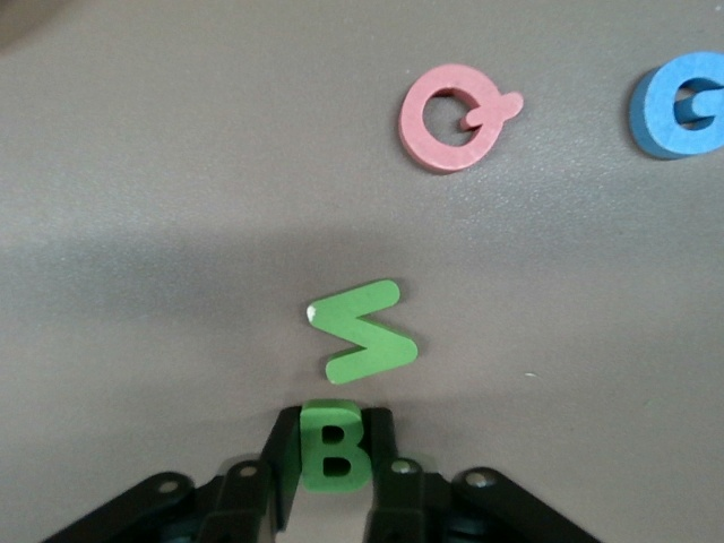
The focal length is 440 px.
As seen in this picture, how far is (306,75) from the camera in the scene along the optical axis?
143 millimetres

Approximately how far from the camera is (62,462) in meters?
0.156

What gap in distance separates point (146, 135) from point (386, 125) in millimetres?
80

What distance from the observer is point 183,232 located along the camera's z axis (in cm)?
14.8

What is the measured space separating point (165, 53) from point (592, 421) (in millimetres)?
192

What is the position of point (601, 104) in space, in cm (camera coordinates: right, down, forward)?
(7.8, -5.6, 14.3)

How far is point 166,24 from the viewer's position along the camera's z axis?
5.58 inches

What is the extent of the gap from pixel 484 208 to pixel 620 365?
73 mm

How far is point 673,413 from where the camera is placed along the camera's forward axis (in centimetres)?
15.3

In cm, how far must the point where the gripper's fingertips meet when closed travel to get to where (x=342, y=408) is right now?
2.1

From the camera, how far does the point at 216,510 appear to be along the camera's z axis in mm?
94

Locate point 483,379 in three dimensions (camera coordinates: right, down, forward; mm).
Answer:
(41, 37, 153)

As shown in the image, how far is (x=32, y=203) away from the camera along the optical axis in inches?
5.80

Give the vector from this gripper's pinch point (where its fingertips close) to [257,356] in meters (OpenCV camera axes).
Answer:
(-0.026, -0.031, -0.012)

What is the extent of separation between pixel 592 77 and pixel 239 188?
122mm

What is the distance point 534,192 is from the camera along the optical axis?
0.146 meters

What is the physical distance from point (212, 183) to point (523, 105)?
106 millimetres

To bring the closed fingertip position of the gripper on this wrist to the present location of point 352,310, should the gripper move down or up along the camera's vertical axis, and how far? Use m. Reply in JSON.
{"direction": "up", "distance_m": 0.047}

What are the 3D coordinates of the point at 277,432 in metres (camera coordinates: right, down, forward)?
(-0.028, 0.051, 0.139)

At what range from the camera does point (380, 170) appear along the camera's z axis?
0.478 ft

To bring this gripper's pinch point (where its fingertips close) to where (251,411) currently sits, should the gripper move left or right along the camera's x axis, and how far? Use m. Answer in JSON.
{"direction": "left", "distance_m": 0.029}

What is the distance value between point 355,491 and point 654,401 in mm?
111
